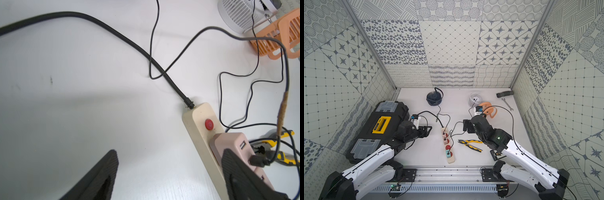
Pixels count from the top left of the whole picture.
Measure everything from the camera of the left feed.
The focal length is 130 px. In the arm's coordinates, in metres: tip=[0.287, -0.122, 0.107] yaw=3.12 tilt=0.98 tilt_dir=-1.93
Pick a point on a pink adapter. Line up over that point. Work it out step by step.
Pink adapter: pixel (229, 142)
Spot straight below the gripper: (137, 152)
Offset right in the image ≈ 0.104 m
Offset up in the image ≈ 0.010 m
Image right, in the arm's axes = (cos(yaw), sin(yaw)) = (cos(3.12), sin(3.12)) = (-1.000, 0.022)
Image up, in the arm's axes = (-sin(yaw), cos(yaw)) = (-0.022, -1.000)
Move = offset right × image right + offset up × image up = 0.104 × (-1.000, 0.022) + 0.010 × (-0.022, -1.000) = (-0.104, -0.008) m
New position = tip + move = (0.287, -0.122) + (-0.104, -0.008) = (0.183, -0.130) m
Distance to move = √((-0.104)² + (-0.008)²) = 0.104 m
Lined up to begin with (within 0.02 m)? 0.104 ≥ 0.02, so no
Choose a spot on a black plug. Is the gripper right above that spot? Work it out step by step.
Black plug: pixel (257, 161)
Spot straight below the gripper: (137, 152)
Offset right in the image ≈ 0.120 m
Offset up in the image ≈ -0.009 m
Image right, in the arm's axes = (cos(yaw), sin(yaw)) = (cos(3.12), sin(3.12)) = (-1.000, 0.022)
Image up, in the arm's axes = (-sin(yaw), cos(yaw)) = (-0.022, -1.000)
Move = offset right × image right + offset up × image up = 0.120 × (-1.000, 0.022) + (-0.009) × (-0.022, -1.000) = (-0.120, 0.012) m
New position = tip + move = (0.287, -0.122) + (-0.120, 0.012) = (0.167, -0.110) m
Distance to move = √((-0.120)² + 0.012²) = 0.121 m
Lined up (within 0.02 m)? 0.121 ≥ 0.02, so no
